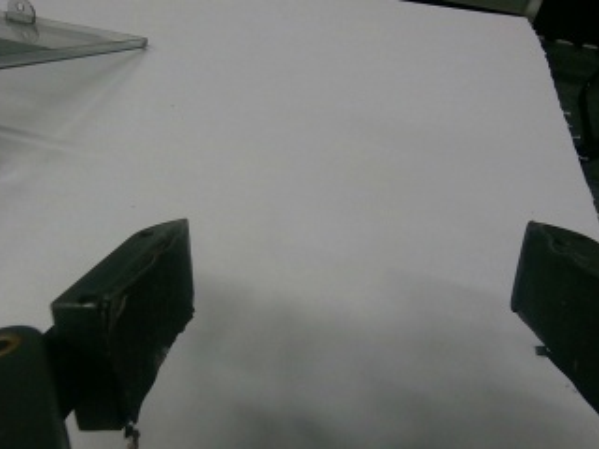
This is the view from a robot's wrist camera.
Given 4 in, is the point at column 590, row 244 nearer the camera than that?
Yes
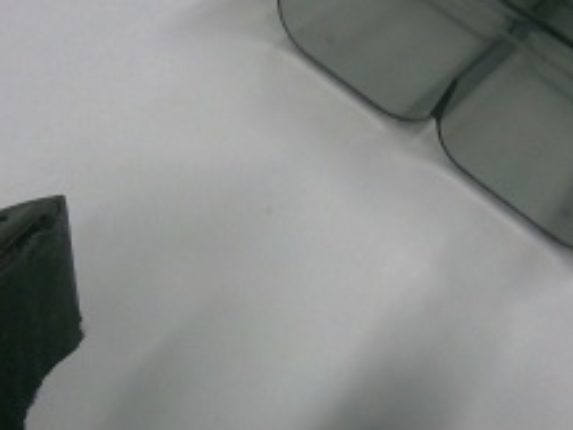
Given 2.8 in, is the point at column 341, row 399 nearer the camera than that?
No
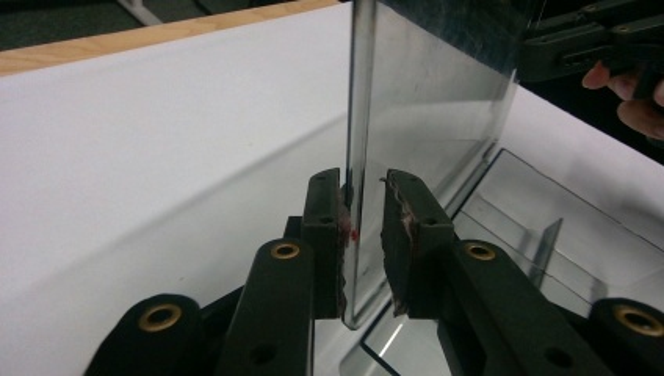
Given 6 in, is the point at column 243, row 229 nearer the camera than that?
No
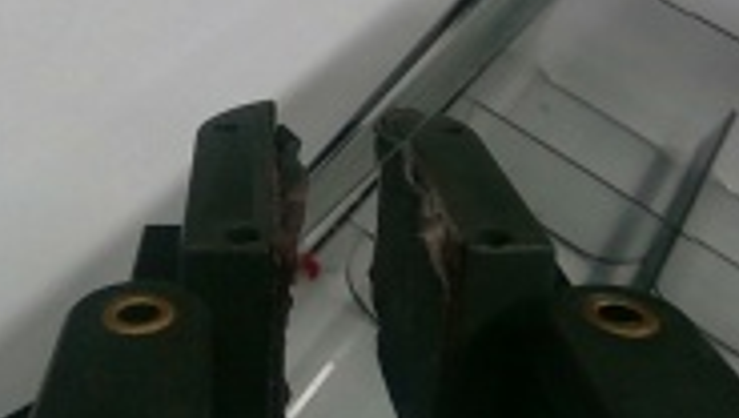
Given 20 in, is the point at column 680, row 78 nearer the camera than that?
Yes
